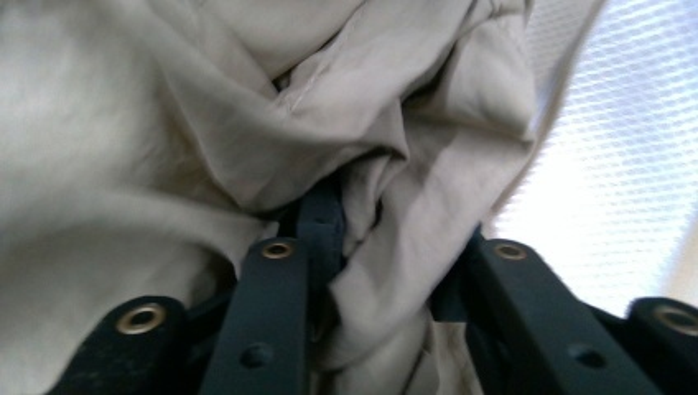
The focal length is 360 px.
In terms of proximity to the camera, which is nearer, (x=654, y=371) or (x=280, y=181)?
(x=654, y=371)

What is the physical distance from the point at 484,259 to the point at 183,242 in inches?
2.79

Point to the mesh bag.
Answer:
(608, 165)

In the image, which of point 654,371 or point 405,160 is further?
point 405,160

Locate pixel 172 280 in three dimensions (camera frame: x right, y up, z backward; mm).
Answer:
(-45, -21, -90)

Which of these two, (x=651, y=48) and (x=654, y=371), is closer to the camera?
(x=654, y=371)

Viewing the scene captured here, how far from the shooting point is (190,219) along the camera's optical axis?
0.088 meters

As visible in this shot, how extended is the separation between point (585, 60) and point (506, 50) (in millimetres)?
97

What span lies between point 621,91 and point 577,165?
0.039 metres

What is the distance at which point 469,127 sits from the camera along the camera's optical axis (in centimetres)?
9.1

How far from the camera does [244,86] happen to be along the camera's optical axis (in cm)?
9.5

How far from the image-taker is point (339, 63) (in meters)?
0.091

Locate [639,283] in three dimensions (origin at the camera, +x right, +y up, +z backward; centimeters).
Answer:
(11.6, -3.4, -14.2)

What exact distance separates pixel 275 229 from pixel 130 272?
0.037 m

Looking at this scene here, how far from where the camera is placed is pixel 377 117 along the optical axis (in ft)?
0.278

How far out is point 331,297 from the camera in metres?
0.080

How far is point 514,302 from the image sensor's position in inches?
2.43

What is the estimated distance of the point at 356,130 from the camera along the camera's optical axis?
8.4 cm
